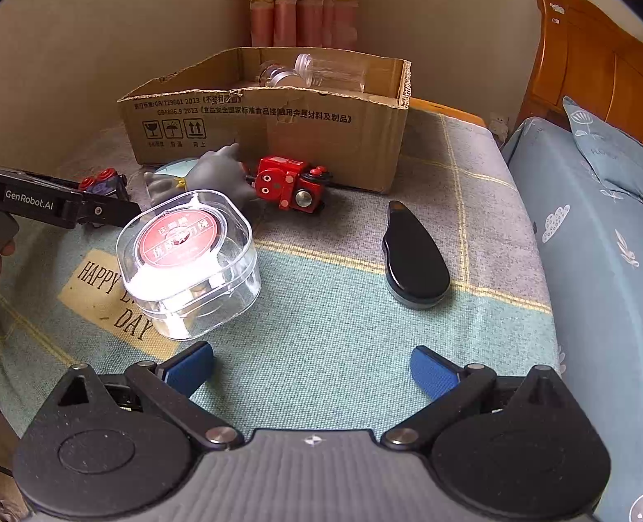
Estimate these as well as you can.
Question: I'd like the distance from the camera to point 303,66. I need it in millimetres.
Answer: I'd estimate 340 millimetres.

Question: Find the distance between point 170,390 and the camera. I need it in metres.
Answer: I'd estimate 0.071 metres.

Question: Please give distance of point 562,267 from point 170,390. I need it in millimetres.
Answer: I'd say 783 millimetres.

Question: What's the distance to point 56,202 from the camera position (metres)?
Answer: 0.111 metres or so.

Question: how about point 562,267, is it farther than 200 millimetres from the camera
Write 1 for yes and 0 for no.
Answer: 1

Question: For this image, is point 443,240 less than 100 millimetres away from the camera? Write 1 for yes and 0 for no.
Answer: 0

